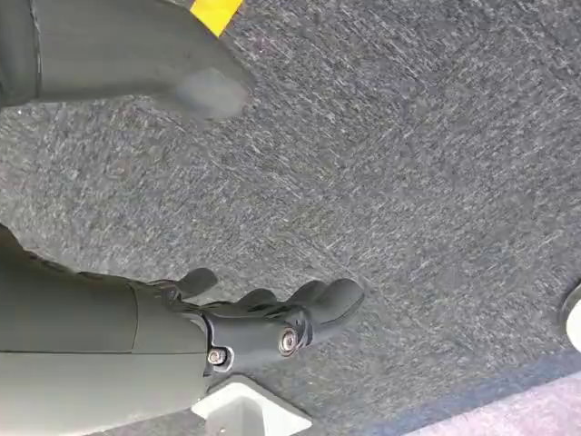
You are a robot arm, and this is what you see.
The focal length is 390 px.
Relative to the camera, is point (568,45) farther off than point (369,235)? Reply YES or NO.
NO.
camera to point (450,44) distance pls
The z-distance from the camera to point (450,44) is 58.1 centimetres.
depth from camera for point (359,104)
Point (359,104) appears at a camera distance of 64.3 centimetres.
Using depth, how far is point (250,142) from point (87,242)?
Straight-line distance, point (250,142) to point (87,242): 47.9 centimetres.
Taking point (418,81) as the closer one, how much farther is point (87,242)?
The depth gap between point (418,81) and the farther point (87,242) is 26.3 centimetres.
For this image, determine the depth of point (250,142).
The distance from the camera to point (250,142) comes out to 69.9 centimetres.
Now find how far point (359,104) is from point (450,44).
The straight-line distance between point (450,44) and point (359,104) is 14.8 centimetres.
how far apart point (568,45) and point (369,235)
A string stretched from point (568,45) to point (369,235) would measure 41.2 centimetres.
